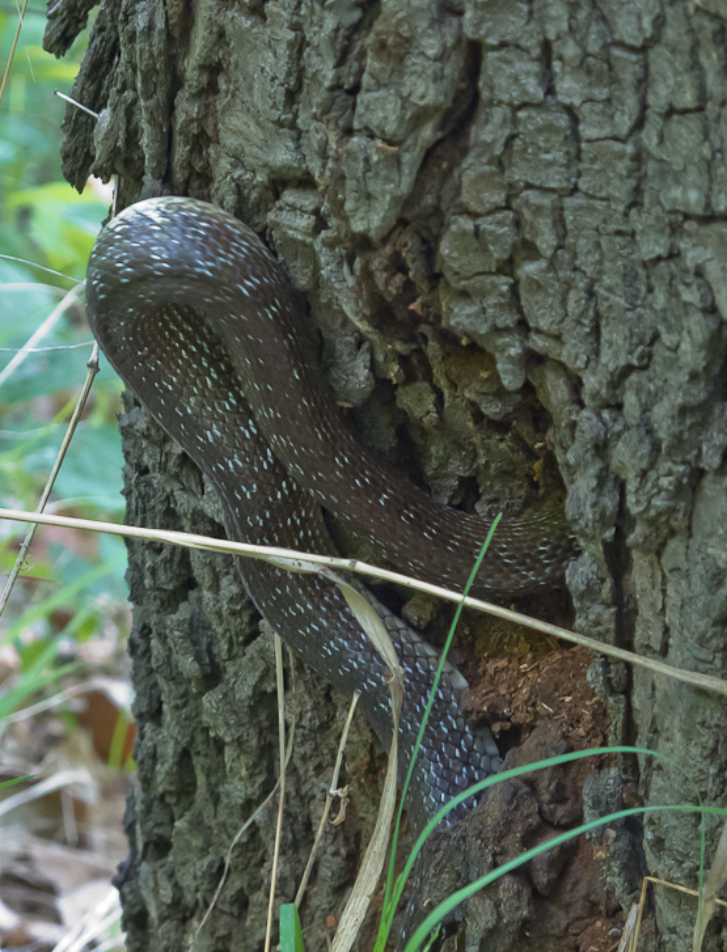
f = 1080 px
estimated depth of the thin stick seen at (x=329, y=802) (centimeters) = 43.7
